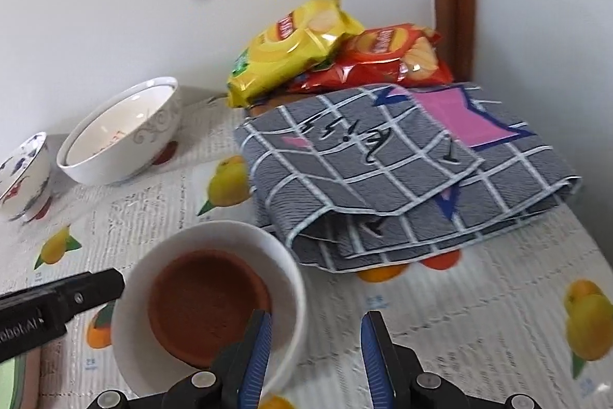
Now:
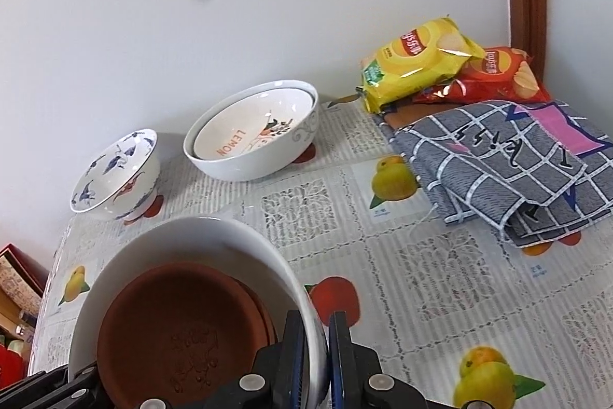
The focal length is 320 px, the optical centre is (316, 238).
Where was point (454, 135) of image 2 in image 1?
[299, 127]
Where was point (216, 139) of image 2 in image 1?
[93, 143]
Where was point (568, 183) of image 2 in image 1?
[445, 184]
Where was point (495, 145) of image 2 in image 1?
[350, 137]
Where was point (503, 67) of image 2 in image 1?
[396, 45]
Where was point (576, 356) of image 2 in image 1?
out of view
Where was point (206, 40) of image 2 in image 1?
[93, 41]
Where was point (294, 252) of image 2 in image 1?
[119, 261]
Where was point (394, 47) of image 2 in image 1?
[269, 33]
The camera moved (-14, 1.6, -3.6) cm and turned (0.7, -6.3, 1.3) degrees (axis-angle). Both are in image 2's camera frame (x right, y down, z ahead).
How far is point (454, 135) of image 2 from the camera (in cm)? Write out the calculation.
Match in image 1: (299, 127)
Lens distortion: too large to triangulate
Depth ≈ 32.0 cm
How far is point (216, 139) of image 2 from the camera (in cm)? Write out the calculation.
Match in image 1: (93, 143)
Lens distortion: too large to triangulate
Depth ≈ 45.3 cm
